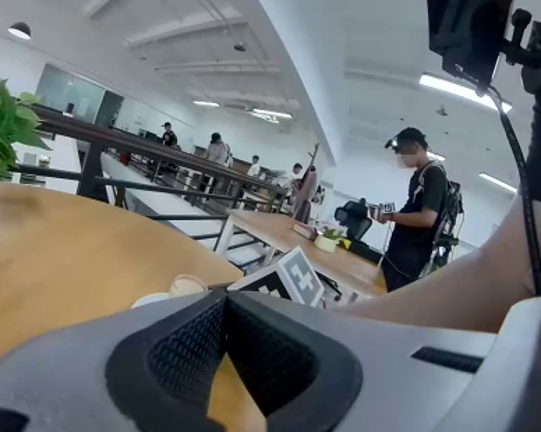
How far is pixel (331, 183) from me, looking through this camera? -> That's 19.4 ft.
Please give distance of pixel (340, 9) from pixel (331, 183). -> ~14.1 ft
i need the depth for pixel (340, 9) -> That's 6.8 ft.
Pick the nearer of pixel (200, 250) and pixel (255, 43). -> pixel (200, 250)
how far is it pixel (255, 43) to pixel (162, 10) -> It comes to 6.8 ft.
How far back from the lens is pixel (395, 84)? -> That's 10.5 ft.
